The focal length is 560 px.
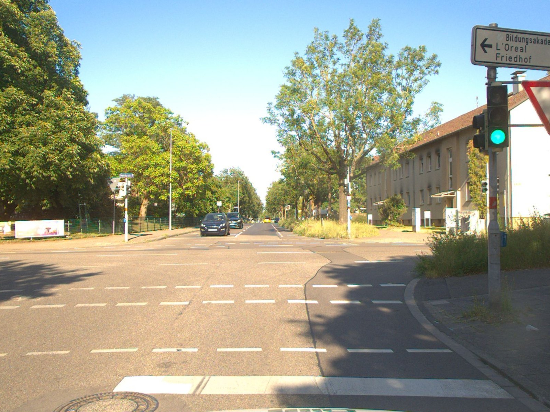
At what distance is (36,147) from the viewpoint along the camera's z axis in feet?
91.5

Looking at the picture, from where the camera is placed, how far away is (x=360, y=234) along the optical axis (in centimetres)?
3108

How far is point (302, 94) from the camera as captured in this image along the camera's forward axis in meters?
34.7

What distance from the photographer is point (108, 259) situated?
18502mm

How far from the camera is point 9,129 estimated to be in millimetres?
27762

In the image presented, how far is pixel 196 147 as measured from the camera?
5040 centimetres

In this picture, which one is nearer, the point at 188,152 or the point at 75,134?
the point at 75,134

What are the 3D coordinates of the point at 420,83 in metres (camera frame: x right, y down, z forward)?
(9.15, -7.35, 34.71)

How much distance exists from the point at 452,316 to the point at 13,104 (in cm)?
2652

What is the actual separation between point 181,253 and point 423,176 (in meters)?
34.8

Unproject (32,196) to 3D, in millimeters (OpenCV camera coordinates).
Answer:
(-12633, -487, 29116)

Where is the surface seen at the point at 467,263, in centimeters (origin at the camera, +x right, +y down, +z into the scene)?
(414, 118, 1186)

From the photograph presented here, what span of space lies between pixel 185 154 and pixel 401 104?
25129 mm

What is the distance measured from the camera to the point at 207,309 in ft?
28.4

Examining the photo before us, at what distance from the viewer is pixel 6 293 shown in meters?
10.9

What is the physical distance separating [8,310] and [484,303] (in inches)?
296

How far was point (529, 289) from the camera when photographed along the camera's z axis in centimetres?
935

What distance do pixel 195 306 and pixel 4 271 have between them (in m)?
8.78

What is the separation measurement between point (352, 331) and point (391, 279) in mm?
5072

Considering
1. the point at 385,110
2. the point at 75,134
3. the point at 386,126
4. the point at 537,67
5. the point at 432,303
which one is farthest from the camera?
the point at 386,126

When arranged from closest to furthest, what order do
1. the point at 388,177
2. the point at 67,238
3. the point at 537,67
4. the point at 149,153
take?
the point at 537,67
the point at 67,238
the point at 149,153
the point at 388,177

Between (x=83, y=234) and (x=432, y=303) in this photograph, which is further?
(x=83, y=234)

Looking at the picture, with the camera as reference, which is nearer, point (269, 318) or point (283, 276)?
point (269, 318)
